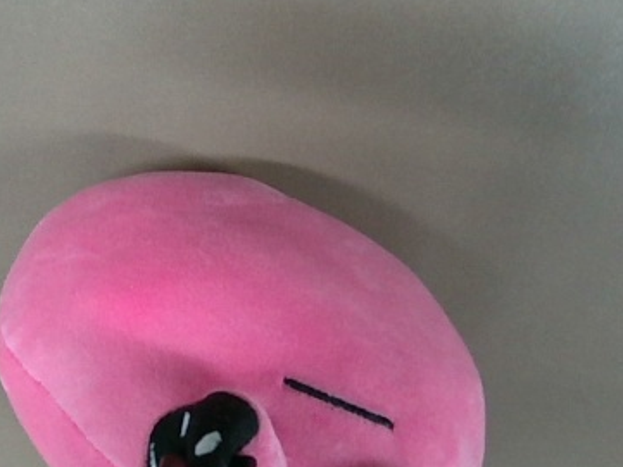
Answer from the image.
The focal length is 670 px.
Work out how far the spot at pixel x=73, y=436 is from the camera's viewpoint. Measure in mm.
178
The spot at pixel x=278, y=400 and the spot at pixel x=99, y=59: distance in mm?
159
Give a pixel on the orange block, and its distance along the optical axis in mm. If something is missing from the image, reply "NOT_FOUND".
NOT_FOUND
